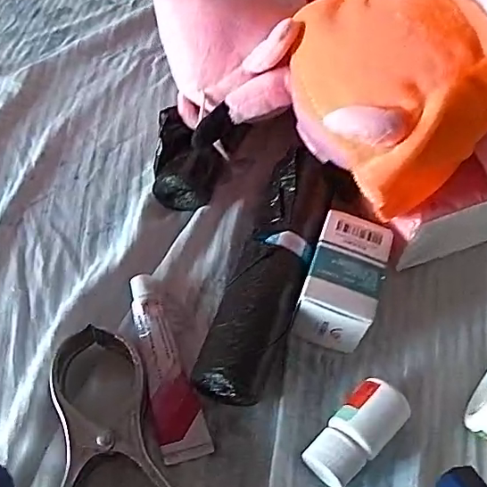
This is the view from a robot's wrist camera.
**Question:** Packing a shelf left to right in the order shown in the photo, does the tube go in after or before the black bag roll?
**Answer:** Before.

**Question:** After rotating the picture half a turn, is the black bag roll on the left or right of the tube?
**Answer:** Left.

